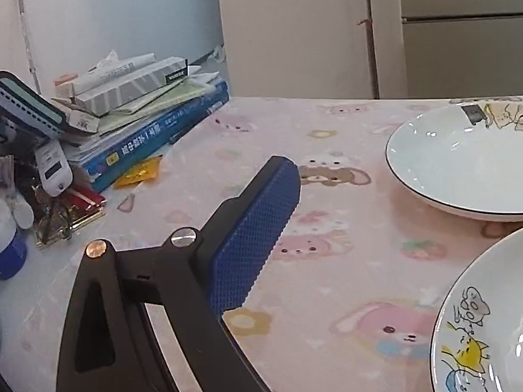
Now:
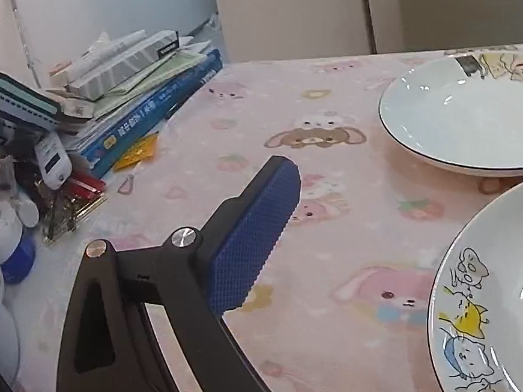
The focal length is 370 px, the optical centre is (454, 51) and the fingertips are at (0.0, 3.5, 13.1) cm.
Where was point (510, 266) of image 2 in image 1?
[511, 306]
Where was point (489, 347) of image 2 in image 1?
[489, 381]
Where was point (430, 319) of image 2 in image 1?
[434, 351]
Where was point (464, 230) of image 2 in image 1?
[467, 270]
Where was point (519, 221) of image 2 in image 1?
[521, 263]
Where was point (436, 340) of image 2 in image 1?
[438, 372]
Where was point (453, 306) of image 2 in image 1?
[455, 341]
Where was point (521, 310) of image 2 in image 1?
[521, 349]
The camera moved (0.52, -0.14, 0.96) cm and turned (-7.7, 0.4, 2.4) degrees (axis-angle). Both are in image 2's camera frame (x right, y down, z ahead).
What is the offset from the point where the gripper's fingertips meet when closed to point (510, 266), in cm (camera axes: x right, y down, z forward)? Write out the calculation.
Match in image 1: (511, 306)
Lens distortion: too large to triangulate
Depth by eye ≈ 17.6 cm
Right of the camera ≈ 3.1 cm
Down from the camera ≈ 11.8 cm
Offset = (right, down, depth) − fingertips = (3.1, 11.8, 17.6) − (0.0, 3.5, 13.1) = (3.1, 8.3, 4.5) cm
Would the fingertips close on that exact spot? no
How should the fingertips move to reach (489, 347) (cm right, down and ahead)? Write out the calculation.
Match in image 1: (489, 381)
Lens distortion: too large to triangulate
Depth by eye ≈ 13.1 cm
Right of the camera ≈ 1.6 cm
Down from the camera ≈ 13.8 cm
Offset = (right, down, depth) − fingertips = (1.6, 13.8, 13.1) − (0.0, 3.5, 13.1) = (1.6, 10.3, 0.0) cm
Would the fingertips close on that exact spot? no
